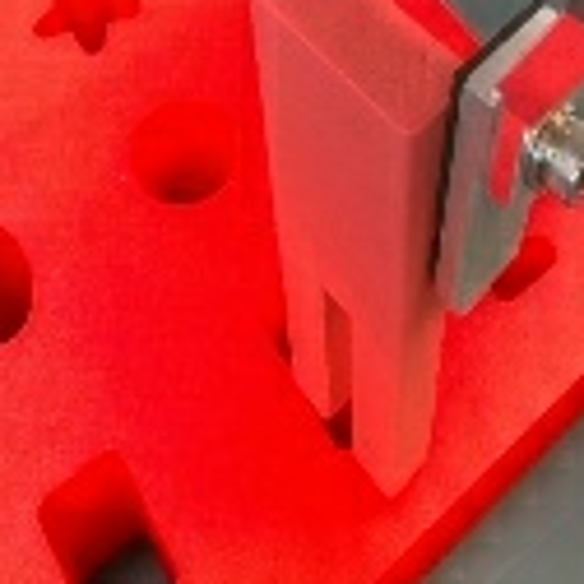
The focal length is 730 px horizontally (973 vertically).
Based on this photo, what's the distance between the point at 535,530 and the point at 85,507? Measure in millimetres. 146mm
What depth would a depth sensor at the camera report for the point at 85,507? Measure in millimetres. 207mm
Distance from camera: which is greater, the point at 451,146 or the point at 535,530? The point at 535,530
Is the camera closer to the point at 493,377 than to the point at 405,206? No
Given 300mm, is the point at 475,530 nearer the camera than that? Yes
Estimate depth: the point at 192,210. Measure in millimetres. 234mm
